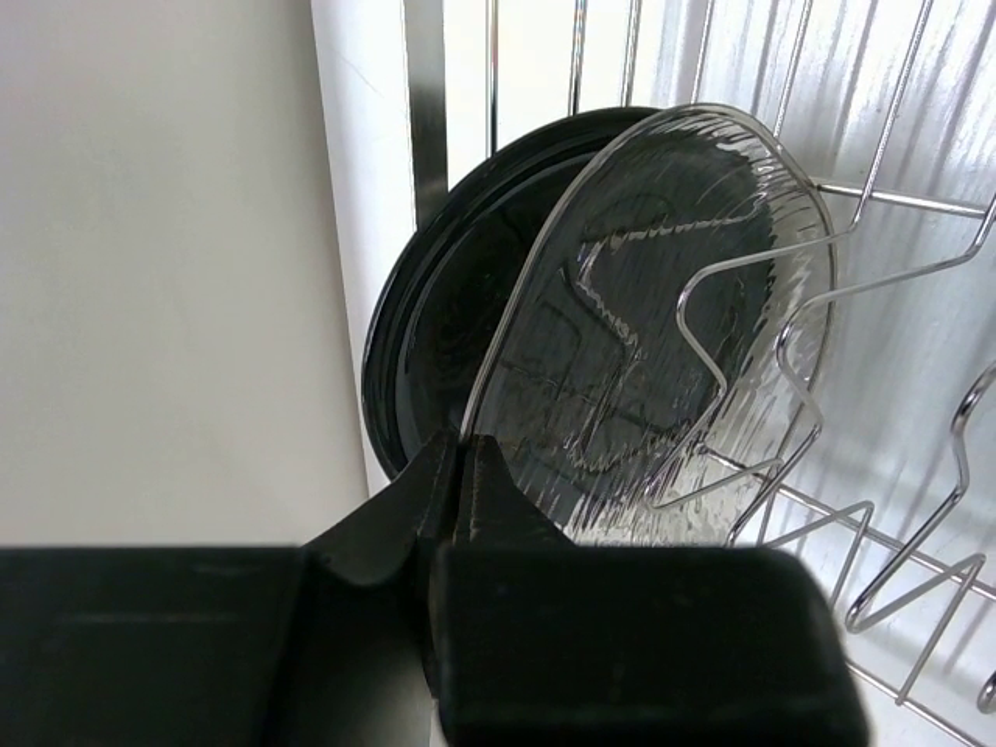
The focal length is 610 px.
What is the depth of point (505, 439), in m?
0.159
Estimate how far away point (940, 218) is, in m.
0.181
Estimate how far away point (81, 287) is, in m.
0.370
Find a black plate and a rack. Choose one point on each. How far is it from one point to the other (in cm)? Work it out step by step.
Black plate: at (447, 288), depth ≈ 16.0 cm
Rack: at (866, 520), depth ≈ 22.7 cm
Offset in the image plane ≈ 17.1 cm
Depth offset = 22.7 - 16.0 = 6.7 cm
Distance = sqrt(offset in the image plane^2 + depth offset^2) = sqrt(17.1^2 + 6.7^2) = 18.4 cm
